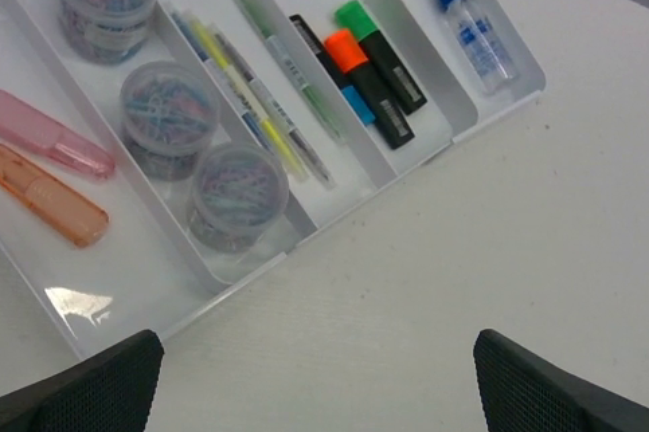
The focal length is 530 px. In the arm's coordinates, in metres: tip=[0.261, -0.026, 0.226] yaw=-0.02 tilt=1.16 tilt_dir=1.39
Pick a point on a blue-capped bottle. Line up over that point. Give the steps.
Blue-capped bottle: pixel (473, 34)
Where the gripper would land: (208, 401)
Gap right in the image: about 0.211 m
Gap up in the image: about 0.333 m
Image right, in the arm's axes = (cos(yaw), sin(yaw)) = (cos(-0.02), sin(-0.02)) = (1.000, -0.020)
Image up, in the arm's axes = (-sin(yaw), cos(yaw)) = (0.020, 1.000)
Move = gap right * image right + gap up * image up = 0.211 * (1.000, -0.020) + 0.333 * (0.020, 1.000) = (0.218, 0.329) m
New position = tip + move = (0.261, -0.026) + (0.218, 0.329) = (0.479, 0.303) m
Length of the move = sqrt(0.218^2 + 0.329^2) = 0.395 m
Lined up to begin with (within 0.02 m)? 0.395 >= 0.02, so no
